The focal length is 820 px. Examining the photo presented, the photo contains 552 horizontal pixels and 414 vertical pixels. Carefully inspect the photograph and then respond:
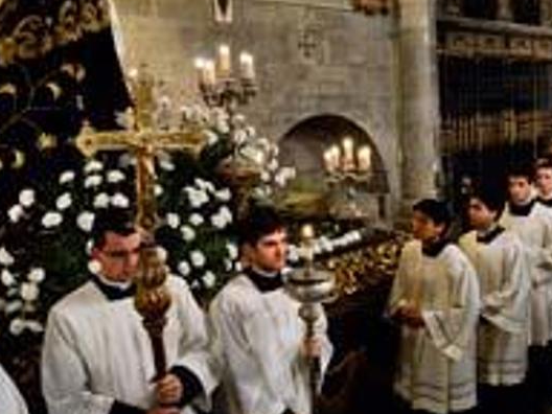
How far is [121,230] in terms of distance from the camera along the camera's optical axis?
322 centimetres

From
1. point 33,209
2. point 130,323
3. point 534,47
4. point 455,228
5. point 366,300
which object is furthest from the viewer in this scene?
point 534,47

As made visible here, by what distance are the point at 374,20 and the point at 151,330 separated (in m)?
6.66

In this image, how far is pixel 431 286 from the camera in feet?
16.5

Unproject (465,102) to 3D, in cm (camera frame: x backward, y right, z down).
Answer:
(-1033, 242, -133)

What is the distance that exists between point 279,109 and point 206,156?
123 inches

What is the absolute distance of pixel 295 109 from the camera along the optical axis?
25.2ft

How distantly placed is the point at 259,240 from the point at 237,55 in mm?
3684

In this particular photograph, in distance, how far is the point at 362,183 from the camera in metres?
8.28

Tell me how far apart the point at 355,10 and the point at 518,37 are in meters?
4.00

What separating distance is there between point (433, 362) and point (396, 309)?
40 centimetres

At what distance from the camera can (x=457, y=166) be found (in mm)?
10224

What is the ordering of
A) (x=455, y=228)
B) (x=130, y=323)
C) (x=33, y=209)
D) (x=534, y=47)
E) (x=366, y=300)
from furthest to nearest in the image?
1. (x=534, y=47)
2. (x=455, y=228)
3. (x=366, y=300)
4. (x=33, y=209)
5. (x=130, y=323)

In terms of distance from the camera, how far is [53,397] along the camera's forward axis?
3243mm

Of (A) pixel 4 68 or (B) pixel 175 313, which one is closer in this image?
(B) pixel 175 313

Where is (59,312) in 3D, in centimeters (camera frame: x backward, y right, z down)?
(-331, -86, 42)

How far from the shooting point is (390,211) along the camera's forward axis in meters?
8.79

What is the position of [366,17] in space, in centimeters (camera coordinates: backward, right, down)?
(-847, 94, -198)

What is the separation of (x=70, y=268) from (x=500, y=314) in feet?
9.71

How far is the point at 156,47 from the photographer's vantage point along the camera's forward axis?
6380 millimetres

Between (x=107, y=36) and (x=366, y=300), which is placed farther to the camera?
(x=366, y=300)

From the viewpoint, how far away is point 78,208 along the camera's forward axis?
393cm

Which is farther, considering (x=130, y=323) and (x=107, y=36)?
(x=107, y=36)
